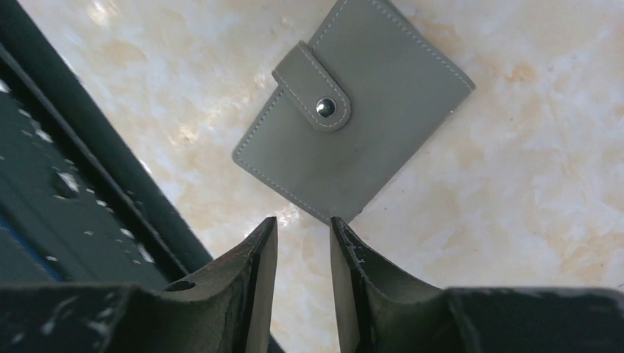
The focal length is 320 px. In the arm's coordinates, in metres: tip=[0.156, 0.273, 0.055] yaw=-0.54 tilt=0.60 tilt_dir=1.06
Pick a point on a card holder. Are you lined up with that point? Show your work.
Card holder: at (353, 139)
Spot straight below the gripper: (305, 203)
Gap right in the image ≈ 0.025 m
Gap up in the image ≈ 0.035 m
Image right, in the arm's axes = (cos(yaw), sin(yaw)) = (cos(-0.54), sin(-0.54)) = (0.858, -0.514)
Image up, in the arm's axes = (-sin(yaw), cos(yaw)) = (0.514, 0.858)
Move = gap right * image right + gap up * image up = 0.025 * (0.858, -0.514) + 0.035 * (0.514, 0.858) = (0.039, 0.017) m
Target = tip + move = (0.156, 0.273) + (0.039, 0.017) = (0.195, 0.290) m
Distance to move = sqrt(0.039^2 + 0.017^2) = 0.043 m
Lined up (within 0.02 m)? 0.043 >= 0.02, so no
